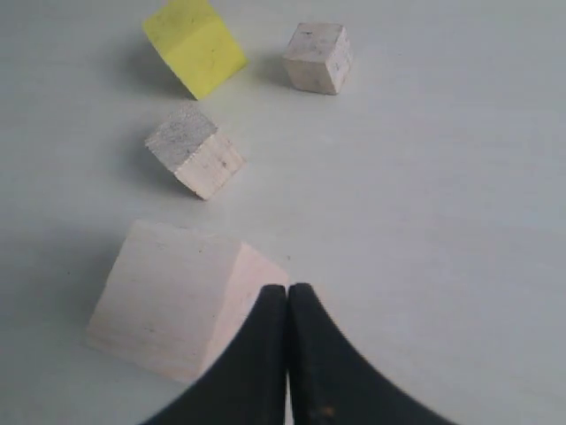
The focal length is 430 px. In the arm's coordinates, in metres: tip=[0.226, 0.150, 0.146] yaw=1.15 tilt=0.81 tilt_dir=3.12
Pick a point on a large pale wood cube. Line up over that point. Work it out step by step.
Large pale wood cube: at (183, 287)
Going straight down, the gripper lands at: (380, 347)
Gap right in the image ≈ -0.091 m
Gap up in the image ≈ 0.027 m
Image right, in the arm's axes = (cos(yaw), sin(yaw)) = (cos(1.15), sin(1.15)) = (0.408, 0.913)
Image up, in the arm's axes = (-sin(yaw), cos(yaw)) = (-0.913, 0.408)
Move = gap right · image right + gap up · image up = -0.091 · (0.408, 0.913) + 0.027 · (-0.913, 0.408) = (-0.062, -0.072) m
Target = tip + move = (0.226, 0.150) + (-0.062, -0.072) = (0.164, 0.078) m
Length of the move = √((-0.062)² + (-0.072)²) = 0.095 m
Lined up already (within 0.02 m)? 0.095 ≥ 0.02, so no
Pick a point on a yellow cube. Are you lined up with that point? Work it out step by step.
Yellow cube: at (187, 33)
Going straight down, the gripper lands at: (380, 347)
Gap right in the image ≈ -0.137 m
Gap up in the image ≈ 0.248 m
Image right, in the arm's axes = (cos(yaw), sin(yaw)) = (cos(1.15), sin(1.15)) = (0.408, 0.913)
Image up, in the arm's axes = (-sin(yaw), cos(yaw)) = (-0.913, 0.408)
Move = gap right · image right + gap up · image up = -0.137 · (0.408, 0.913) + 0.248 · (-0.913, 0.408) = (-0.282, -0.024) m
Target = tip + move = (0.226, 0.150) + (-0.282, -0.024) = (-0.056, 0.126) m
Length of the move = √((-0.282)² + (-0.024)²) = 0.283 m
Lined up (within 0.02 m)? 0.283 ≥ 0.02, so no
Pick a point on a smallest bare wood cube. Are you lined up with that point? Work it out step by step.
Smallest bare wood cube: at (189, 145)
Going straight down, the gripper lands at: (380, 347)
Gap right in the image ≈ -0.118 m
Gap up in the image ≈ 0.134 m
Image right, in the arm's axes = (cos(yaw), sin(yaw)) = (cos(1.15), sin(1.15)) = (0.408, 0.913)
Image up, in the arm's axes = (-sin(yaw), cos(yaw)) = (-0.913, 0.408)
Move = gap right · image right + gap up · image up = -0.118 · (0.408, 0.913) + 0.134 · (-0.913, 0.408) = (-0.170, -0.053) m
Target = tip + move = (0.226, 0.150) + (-0.170, -0.053) = (0.056, 0.097) m
Length of the move = √((-0.170)² + (-0.053)²) = 0.178 m
Lined up (within 0.02 m)? 0.178 ≥ 0.02, so no
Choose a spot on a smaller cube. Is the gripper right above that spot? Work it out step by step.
Smaller cube: at (317, 59)
Going straight down, the gripper lands at: (380, 347)
Gap right in the image ≈ -0.031 m
Gap up in the image ≈ 0.206 m
Image right, in the arm's axes = (cos(yaw), sin(yaw)) = (cos(1.15), sin(1.15)) = (0.408, 0.913)
Image up, in the arm's axes = (-sin(yaw), cos(yaw)) = (-0.913, 0.408)
Move = gap right · image right + gap up · image up = -0.031 · (0.408, 0.913) + 0.206 · (-0.913, 0.408) = (-0.201, 0.056) m
Target = tip + move = (0.226, 0.150) + (-0.201, 0.056) = (0.025, 0.206) m
Length of the move = √((-0.201)² + 0.056²) = 0.209 m
Lined up (within 0.02 m)? 0.209 ≥ 0.02, so no
